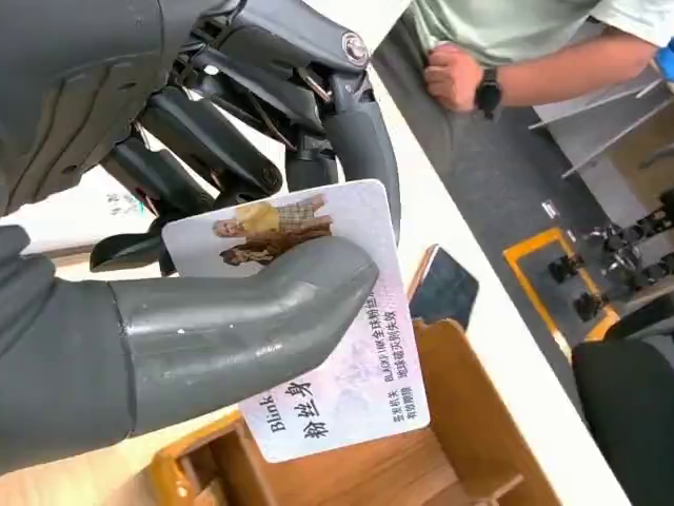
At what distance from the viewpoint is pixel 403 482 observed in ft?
0.931

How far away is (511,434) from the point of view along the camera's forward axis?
0.266 meters

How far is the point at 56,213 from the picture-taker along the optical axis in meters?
0.287

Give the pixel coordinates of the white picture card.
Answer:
(354, 382)

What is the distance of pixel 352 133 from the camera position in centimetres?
13.8

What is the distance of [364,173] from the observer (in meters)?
0.140
